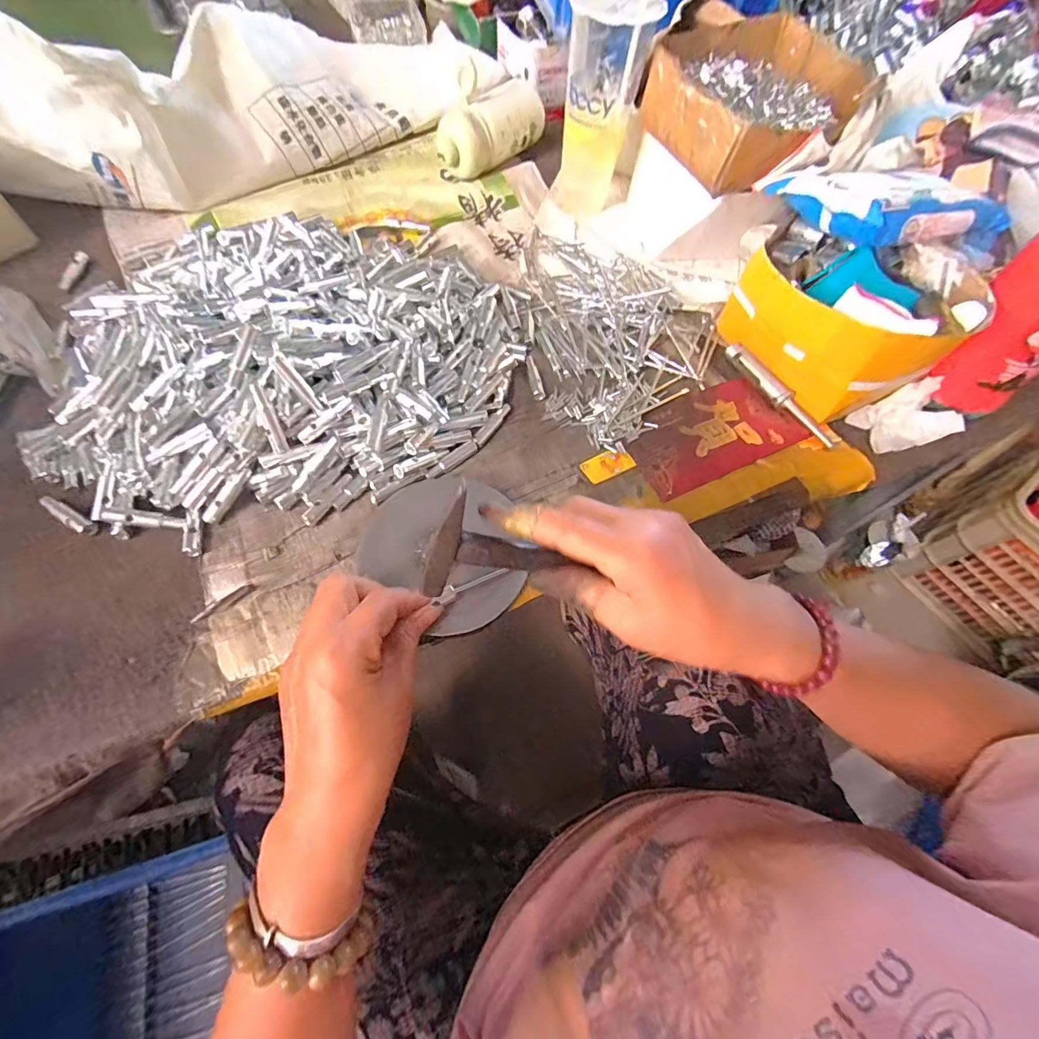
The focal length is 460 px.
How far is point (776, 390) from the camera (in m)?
0.430
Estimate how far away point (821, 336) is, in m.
0.369
